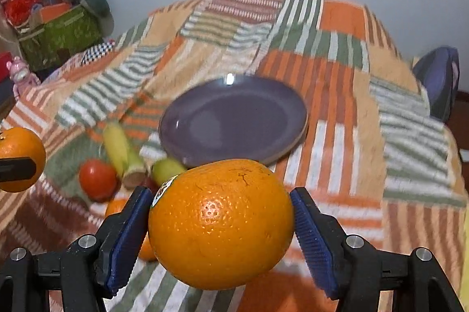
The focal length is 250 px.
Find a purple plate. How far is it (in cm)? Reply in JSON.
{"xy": [234, 116], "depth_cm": 34.4}
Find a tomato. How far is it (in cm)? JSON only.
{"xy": [97, 177], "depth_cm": 25.3}
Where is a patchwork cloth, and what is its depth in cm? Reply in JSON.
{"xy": [379, 166], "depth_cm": 23.5}
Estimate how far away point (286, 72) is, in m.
0.426
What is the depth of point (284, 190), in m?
0.104
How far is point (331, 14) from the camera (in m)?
0.537
